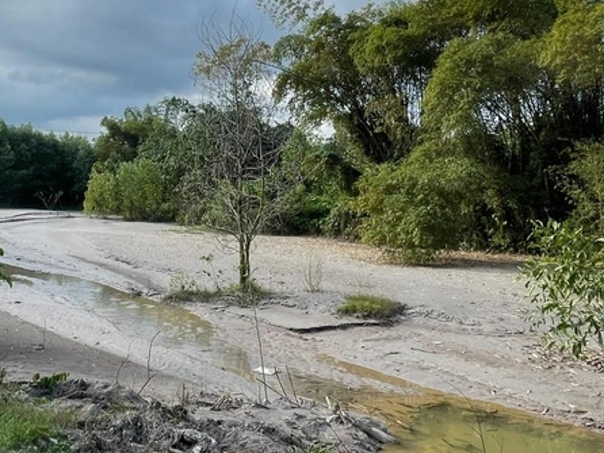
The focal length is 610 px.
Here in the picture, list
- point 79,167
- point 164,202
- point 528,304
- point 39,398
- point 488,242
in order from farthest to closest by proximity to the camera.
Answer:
1. point 79,167
2. point 164,202
3. point 488,242
4. point 528,304
5. point 39,398

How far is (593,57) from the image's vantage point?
1279 cm

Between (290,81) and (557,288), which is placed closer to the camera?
(557,288)

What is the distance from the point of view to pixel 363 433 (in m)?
5.10

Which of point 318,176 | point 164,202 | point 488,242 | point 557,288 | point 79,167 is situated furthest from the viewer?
point 79,167

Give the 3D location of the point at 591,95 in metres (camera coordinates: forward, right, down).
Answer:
(15.43, 7.26, -3.30)

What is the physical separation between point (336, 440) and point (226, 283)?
7.57 meters

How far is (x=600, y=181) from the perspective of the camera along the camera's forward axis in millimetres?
13930

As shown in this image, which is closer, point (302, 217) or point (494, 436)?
point (494, 436)

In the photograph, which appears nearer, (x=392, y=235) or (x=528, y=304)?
(x=528, y=304)

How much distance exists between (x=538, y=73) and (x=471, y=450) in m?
11.7

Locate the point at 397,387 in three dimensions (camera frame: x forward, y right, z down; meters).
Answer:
(6.76, 1.06, 1.80)

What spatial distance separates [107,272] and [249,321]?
5604 mm

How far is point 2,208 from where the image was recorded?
38.4 meters

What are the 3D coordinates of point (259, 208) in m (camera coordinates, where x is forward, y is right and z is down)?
(10.50, -0.73, -0.30)

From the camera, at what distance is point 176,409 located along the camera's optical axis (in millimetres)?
4632

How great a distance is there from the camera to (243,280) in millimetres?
10957

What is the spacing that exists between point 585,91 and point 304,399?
41.8 ft

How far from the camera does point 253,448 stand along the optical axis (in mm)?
4085

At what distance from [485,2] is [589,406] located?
12.0 metres

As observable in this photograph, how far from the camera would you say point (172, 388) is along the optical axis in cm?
595

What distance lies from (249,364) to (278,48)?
14.0 meters

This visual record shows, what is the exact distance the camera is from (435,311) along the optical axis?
9.60m
